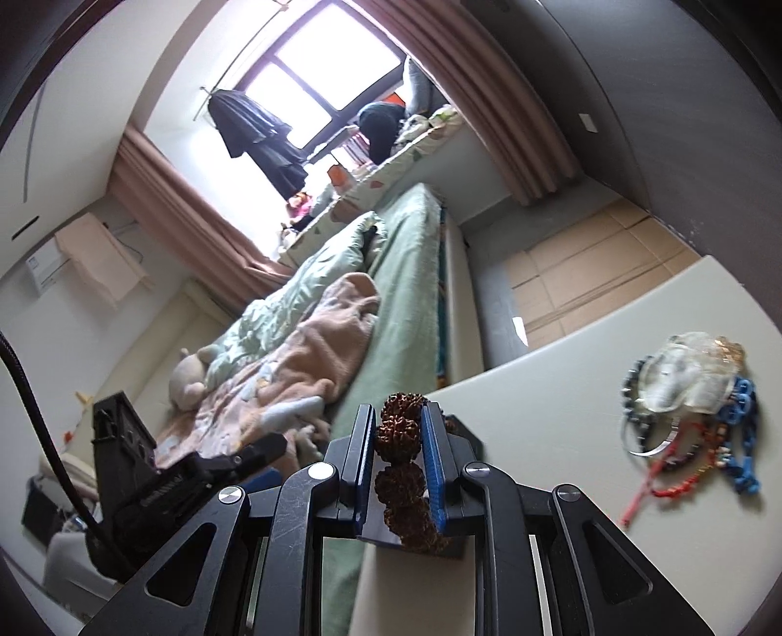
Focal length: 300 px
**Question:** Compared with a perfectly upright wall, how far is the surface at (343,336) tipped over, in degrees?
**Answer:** 47°

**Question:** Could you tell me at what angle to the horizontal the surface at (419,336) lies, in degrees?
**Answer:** 85°

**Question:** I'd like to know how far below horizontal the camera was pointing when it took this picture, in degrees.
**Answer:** 24°

